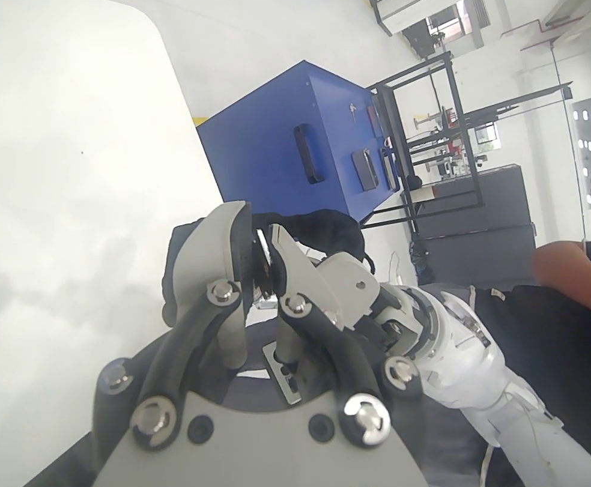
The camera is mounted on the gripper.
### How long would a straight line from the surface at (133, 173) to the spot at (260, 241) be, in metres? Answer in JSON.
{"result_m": 0.405}

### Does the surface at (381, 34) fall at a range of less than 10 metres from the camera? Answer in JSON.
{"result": true}

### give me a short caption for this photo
robot gripper beside a white table and blue box

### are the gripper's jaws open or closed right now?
the jaws look nearly closed, with just a narrow gap between the tips.

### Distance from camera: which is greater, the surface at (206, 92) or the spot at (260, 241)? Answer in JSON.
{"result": "surface at (206, 92)"}

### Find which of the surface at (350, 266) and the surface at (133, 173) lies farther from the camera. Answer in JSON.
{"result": "surface at (133, 173)"}

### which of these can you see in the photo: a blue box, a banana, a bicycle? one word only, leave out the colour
box

